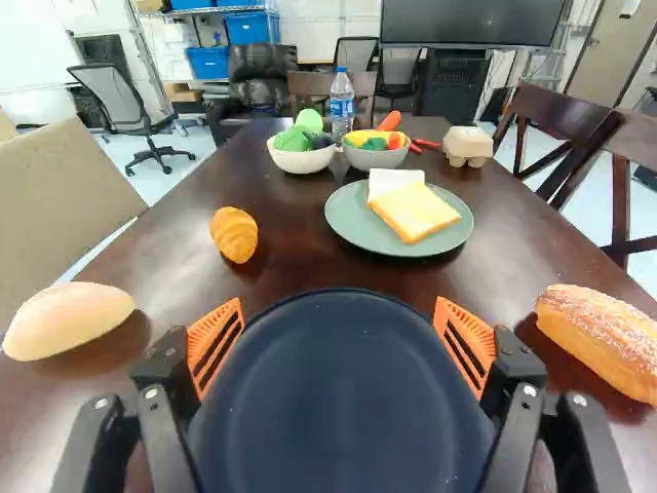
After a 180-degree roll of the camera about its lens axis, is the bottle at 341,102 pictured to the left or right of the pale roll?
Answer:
left
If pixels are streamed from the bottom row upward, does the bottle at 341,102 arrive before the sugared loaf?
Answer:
no
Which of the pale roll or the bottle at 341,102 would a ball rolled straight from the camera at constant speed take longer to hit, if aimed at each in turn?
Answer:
the bottle
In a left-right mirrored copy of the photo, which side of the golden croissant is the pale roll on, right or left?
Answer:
right
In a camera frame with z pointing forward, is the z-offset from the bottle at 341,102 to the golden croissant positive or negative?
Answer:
negative
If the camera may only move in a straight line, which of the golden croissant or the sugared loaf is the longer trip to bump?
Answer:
the golden croissant
